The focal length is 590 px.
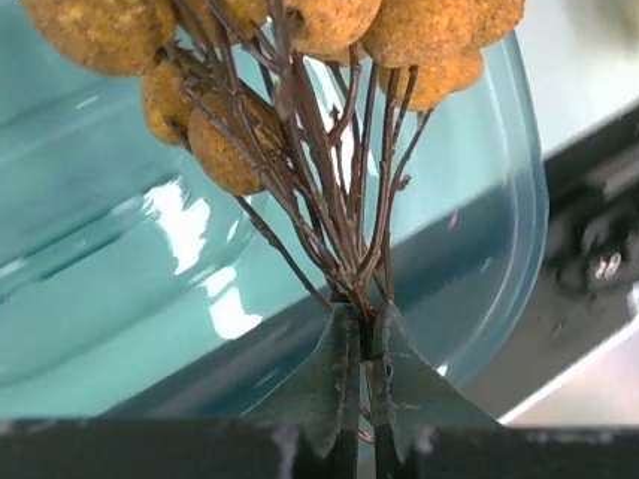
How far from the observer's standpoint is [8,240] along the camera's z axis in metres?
0.25

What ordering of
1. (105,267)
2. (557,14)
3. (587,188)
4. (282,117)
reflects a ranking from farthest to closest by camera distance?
(587,188) > (557,14) > (105,267) > (282,117)

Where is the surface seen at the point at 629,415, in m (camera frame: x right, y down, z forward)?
(0.255, 0.145, 0.454)

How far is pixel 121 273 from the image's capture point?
0.27 metres

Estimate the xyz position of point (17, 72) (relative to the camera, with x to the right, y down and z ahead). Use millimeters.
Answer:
(-113, -63, 231)

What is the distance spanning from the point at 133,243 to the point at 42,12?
160 millimetres

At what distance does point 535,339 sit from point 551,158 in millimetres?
122

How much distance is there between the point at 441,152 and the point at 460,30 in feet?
0.68

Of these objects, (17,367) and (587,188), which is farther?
(587,188)

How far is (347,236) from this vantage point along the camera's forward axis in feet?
0.42

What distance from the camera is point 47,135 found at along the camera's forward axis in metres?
0.24

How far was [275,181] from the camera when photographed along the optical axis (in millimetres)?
127

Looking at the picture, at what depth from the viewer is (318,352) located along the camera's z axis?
0.362ft

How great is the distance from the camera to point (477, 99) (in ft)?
1.02

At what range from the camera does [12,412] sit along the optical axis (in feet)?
0.89

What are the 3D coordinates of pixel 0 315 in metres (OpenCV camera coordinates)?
(-0.132, 0.032, 0.255)

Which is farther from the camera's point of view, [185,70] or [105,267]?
[105,267]

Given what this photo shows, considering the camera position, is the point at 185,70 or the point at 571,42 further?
the point at 571,42

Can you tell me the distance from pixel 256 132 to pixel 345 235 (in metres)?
0.03

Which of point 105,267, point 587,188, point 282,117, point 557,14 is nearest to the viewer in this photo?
point 282,117

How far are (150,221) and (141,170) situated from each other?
0.90 inches

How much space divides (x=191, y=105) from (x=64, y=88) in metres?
0.14

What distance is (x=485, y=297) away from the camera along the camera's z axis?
26.5 cm
